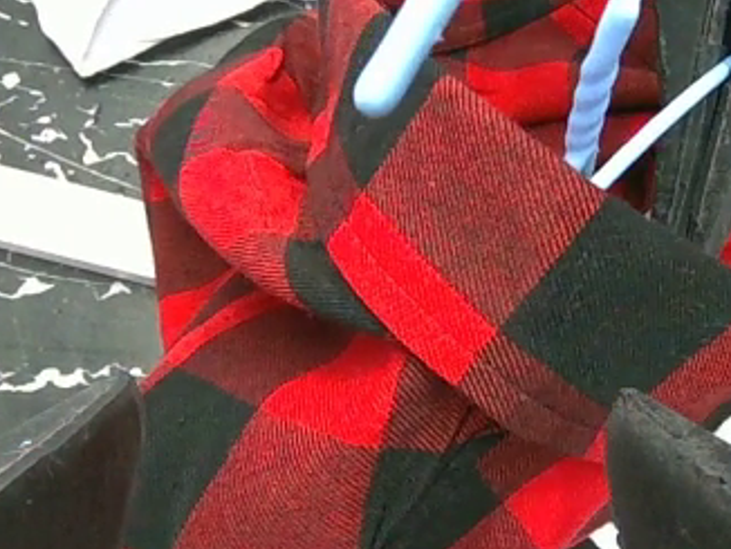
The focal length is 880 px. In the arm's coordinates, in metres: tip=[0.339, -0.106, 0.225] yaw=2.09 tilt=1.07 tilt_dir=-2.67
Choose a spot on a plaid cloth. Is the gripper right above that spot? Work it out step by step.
Plaid cloth: pixel (409, 312)
Going straight down, the gripper lands at: (362, 421)
Error right in the image ≈ 0.007 m
Error up in the image ≈ 0.018 m
Image right, in the arm's axes = (cos(yaw), sin(yaw)) = (cos(2.09), sin(2.09)) = (-0.496, 0.868)
Image up, in the arm's axes = (-sin(yaw), cos(yaw)) = (-0.868, -0.496)
Move = error right × image right + error up × image up = 0.007 × (-0.496, 0.868) + 0.018 × (-0.868, -0.496) = (-0.019, -0.003) m
New position = tip + move = (0.339, -0.106) + (-0.019, -0.003) = (0.320, -0.109) m
Distance to move = √((-0.019)² + (-0.003)²) = 0.019 m
Lined up (within 0.02 m)? 0.019 < 0.02, so yes
